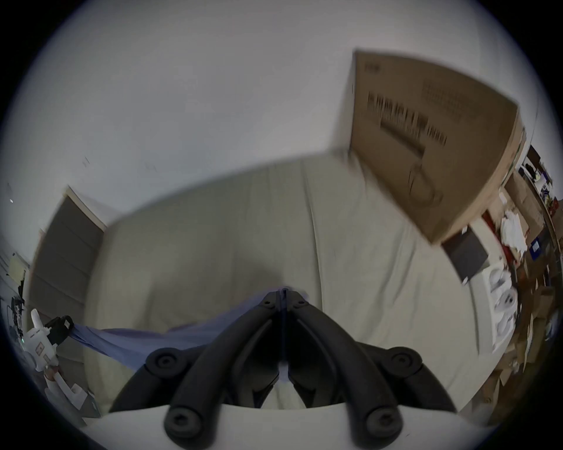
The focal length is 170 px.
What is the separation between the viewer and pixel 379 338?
254 millimetres

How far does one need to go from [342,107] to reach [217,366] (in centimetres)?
82.2

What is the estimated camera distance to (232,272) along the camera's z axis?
1.240 ft

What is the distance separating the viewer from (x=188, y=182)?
625mm

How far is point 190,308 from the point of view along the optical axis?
33.1 centimetres

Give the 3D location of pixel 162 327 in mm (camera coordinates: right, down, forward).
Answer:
(-301, 261, 299)

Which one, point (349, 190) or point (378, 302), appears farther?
point (349, 190)

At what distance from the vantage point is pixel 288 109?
0.547 m

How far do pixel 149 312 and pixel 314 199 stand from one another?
58.2cm

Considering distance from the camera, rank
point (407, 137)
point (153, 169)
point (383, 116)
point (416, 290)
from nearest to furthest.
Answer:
point (416, 290) → point (407, 137) → point (383, 116) → point (153, 169)

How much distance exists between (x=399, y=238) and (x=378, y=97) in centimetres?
49.0

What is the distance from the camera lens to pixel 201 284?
1.200ft

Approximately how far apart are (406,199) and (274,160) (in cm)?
51.4

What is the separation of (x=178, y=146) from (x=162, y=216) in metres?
0.287

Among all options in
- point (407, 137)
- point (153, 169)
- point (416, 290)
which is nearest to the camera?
point (416, 290)

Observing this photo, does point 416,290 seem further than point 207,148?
No

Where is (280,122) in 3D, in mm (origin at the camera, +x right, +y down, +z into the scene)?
(-5, -413, 586)

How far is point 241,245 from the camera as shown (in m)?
0.420

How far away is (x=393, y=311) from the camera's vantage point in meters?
0.281

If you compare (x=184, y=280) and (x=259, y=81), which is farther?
(x=259, y=81)

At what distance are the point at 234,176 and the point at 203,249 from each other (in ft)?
1.005

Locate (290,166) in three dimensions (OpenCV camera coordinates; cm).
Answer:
(3.3, -21.7, 59.3)

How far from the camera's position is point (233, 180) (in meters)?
0.583
